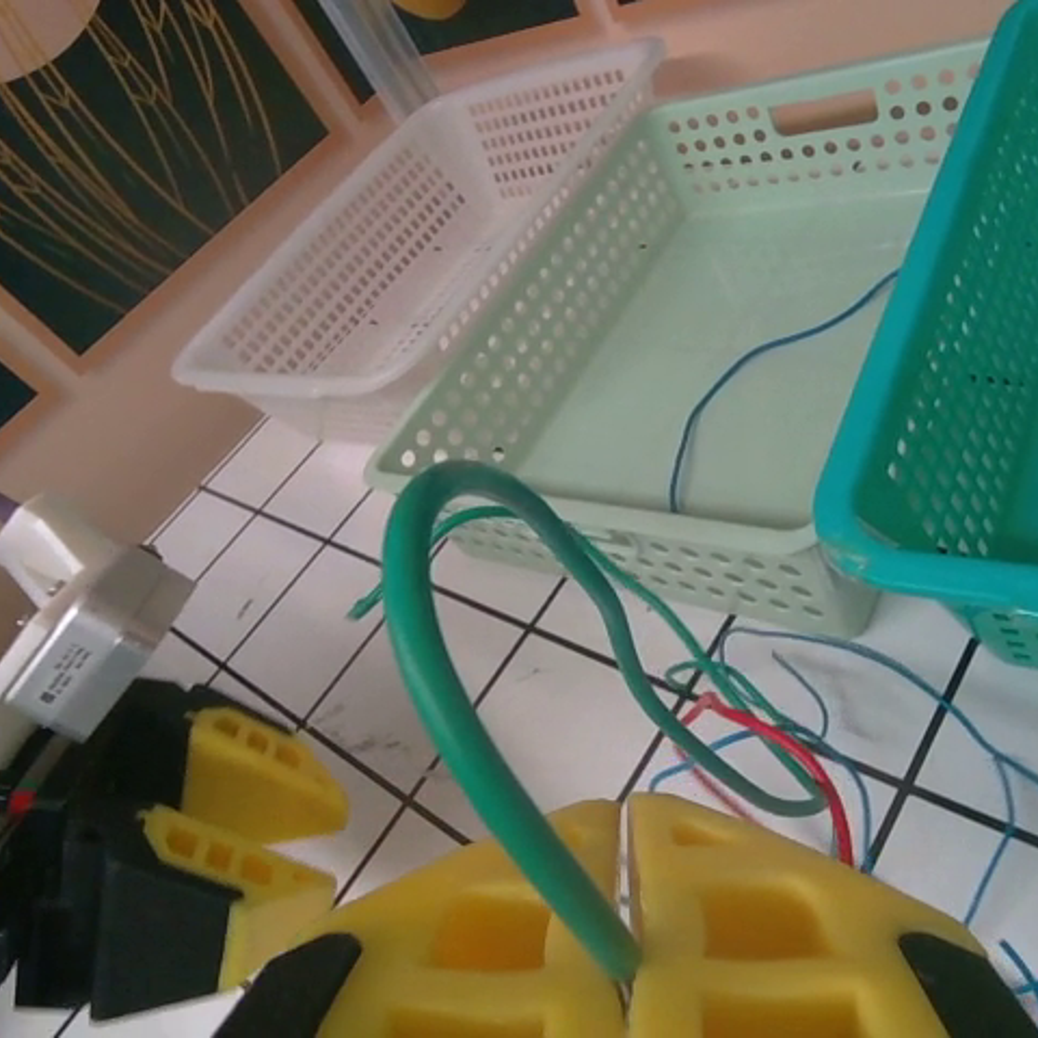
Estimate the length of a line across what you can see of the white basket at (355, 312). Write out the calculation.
Actual size ~ 35.2 cm
Edge pixels: (267, 411), (604, 48)
Size in pixels = sqrt((604 - 267)**2 + (411 - 48)**2) = 495 px
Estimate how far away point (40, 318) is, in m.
0.663
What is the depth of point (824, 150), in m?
0.523
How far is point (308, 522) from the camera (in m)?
0.587
